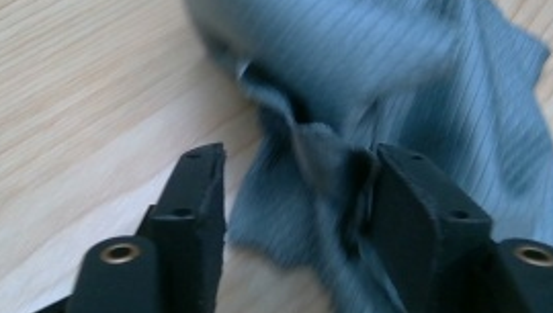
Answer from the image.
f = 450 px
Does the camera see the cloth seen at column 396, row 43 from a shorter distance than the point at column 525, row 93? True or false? true
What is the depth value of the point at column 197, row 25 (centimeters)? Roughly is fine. I'd estimate 14 centimeters.
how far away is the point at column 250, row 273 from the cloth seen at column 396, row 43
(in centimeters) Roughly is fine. Estimated: 7 centimeters.
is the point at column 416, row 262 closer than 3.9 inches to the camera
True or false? true
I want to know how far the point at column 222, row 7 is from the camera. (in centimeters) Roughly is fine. The camera is 11 centimeters from the point at column 222, row 7.
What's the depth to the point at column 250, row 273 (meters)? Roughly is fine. It's about 0.12 meters away.
